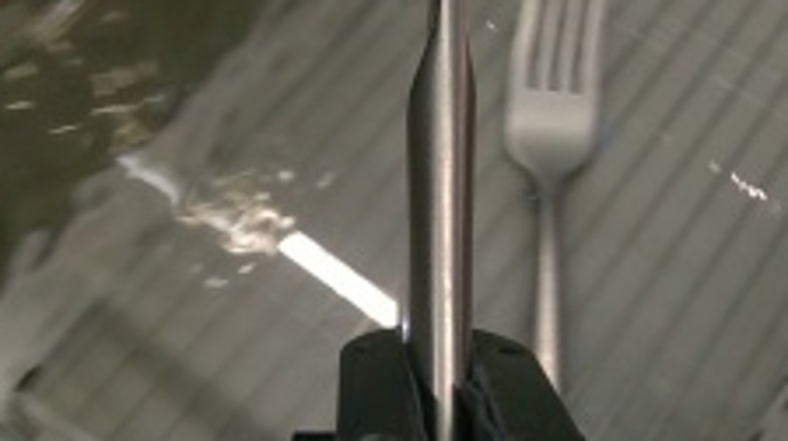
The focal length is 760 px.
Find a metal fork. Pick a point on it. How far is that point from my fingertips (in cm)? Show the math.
Where the fingertips would meet: pixel (413, 376), depth ≈ 11.2 cm
Metal fork: pixel (551, 120), depth ≈ 21.0 cm
Ahead = object depth - fingertip depth = 21.0 - 11.2 = 9.8 cm
Right of the fingertips ≈ 4.6 cm
Down from the fingertips ≈ -6.5 cm
Distance = √(ahead² + right² + down²) = √(9.8² + 4.6² + (-6.5)²) = 12.6 cm
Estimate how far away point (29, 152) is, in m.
0.21
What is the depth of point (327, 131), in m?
0.21
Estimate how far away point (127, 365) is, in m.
0.19
